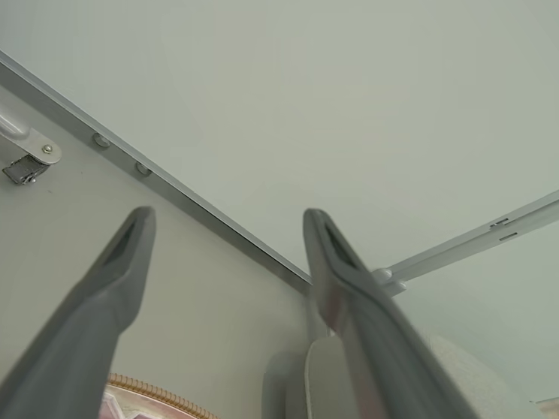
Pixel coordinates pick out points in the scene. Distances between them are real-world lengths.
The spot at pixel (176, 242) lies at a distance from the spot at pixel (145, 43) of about 0.39 m.
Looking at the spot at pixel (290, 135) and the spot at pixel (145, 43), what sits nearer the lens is the spot at pixel (145, 43).
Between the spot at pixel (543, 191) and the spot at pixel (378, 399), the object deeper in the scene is the spot at pixel (543, 191).
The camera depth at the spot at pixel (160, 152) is 0.66 m.
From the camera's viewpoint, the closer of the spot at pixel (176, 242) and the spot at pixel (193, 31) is the spot at pixel (193, 31).
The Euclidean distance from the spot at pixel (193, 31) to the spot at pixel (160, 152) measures 0.24 m.
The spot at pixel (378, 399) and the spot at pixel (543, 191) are 0.84 m apart.
